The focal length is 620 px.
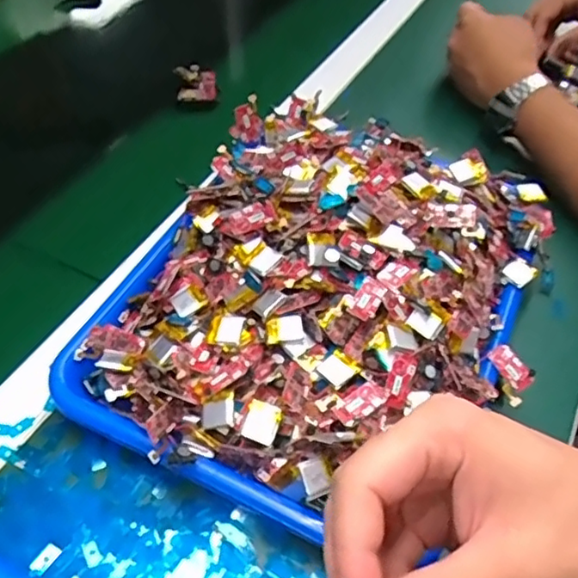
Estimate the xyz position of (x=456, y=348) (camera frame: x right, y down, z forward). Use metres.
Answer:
(0.104, 0.037, 0.383)

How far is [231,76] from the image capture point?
1.267 metres

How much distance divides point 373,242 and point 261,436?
0.139m

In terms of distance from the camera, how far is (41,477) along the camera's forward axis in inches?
14.27

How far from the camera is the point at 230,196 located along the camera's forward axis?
0.415 m

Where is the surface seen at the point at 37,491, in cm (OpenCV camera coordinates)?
(-14.6, 11.7, 35.7)

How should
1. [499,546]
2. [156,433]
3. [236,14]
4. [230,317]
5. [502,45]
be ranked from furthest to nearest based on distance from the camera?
[236,14] > [502,45] > [230,317] > [156,433] > [499,546]

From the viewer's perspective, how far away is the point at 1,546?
334mm

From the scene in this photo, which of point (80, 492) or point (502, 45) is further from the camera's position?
point (502, 45)

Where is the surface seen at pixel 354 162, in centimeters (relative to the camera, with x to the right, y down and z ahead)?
(4.5, -8.7, 42.4)

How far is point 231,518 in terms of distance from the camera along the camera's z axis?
35.4 centimetres

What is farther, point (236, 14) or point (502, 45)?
point (236, 14)

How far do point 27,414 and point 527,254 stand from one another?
14.20 inches

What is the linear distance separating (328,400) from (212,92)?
38.3cm

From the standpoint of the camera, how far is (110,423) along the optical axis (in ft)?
1.167

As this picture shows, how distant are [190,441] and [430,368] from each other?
0.142 m

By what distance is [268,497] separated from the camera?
0.334 meters

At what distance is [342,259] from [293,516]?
0.154 metres

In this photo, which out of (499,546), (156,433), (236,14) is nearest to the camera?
(499,546)

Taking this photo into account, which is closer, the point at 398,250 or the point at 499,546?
the point at 499,546

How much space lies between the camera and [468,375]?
363 millimetres

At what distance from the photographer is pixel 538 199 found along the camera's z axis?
0.483 m

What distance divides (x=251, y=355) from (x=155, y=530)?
0.112 metres
